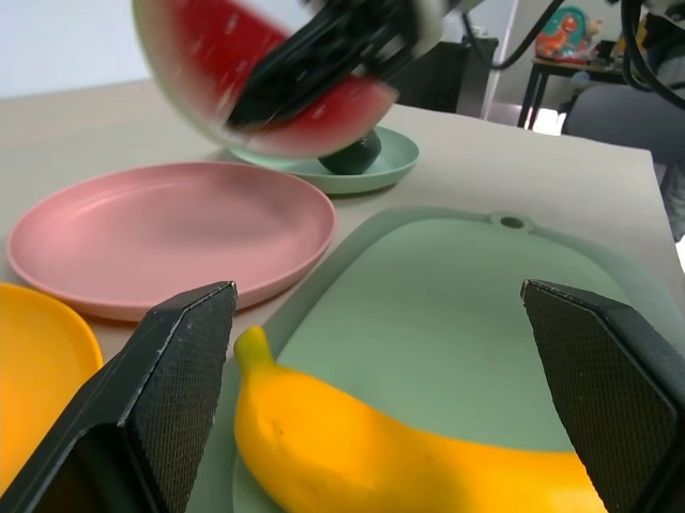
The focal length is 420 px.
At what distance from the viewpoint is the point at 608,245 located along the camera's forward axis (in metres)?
0.33

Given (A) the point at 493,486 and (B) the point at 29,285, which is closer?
(A) the point at 493,486

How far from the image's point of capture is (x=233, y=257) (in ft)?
0.92

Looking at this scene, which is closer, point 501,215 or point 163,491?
point 163,491

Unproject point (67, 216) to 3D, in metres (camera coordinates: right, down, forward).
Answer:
(-0.201, -0.032, 0.307)

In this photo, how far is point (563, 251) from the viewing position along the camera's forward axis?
0.992ft

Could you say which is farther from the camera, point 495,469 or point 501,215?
point 501,215

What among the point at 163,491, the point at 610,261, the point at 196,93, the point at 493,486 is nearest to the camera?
the point at 163,491

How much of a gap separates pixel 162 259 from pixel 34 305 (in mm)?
87

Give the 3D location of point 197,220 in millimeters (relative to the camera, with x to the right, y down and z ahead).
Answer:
(-110, -29, 320)

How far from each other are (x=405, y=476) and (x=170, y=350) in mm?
85

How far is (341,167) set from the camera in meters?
0.39

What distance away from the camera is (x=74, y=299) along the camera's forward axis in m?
0.20

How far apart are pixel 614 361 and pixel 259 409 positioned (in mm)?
102

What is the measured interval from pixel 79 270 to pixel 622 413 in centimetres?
27.7

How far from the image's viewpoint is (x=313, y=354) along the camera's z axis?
0.20 meters

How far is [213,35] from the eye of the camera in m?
0.20

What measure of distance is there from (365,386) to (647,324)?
0.14 m

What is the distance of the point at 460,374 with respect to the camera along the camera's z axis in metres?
0.20

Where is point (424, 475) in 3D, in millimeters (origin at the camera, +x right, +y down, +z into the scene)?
(24, 62, 120)

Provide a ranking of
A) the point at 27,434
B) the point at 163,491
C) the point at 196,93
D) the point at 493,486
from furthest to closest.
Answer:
1. the point at 196,93
2. the point at 27,434
3. the point at 493,486
4. the point at 163,491

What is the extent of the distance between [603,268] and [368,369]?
19.6 centimetres

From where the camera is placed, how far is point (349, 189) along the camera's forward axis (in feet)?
1.21
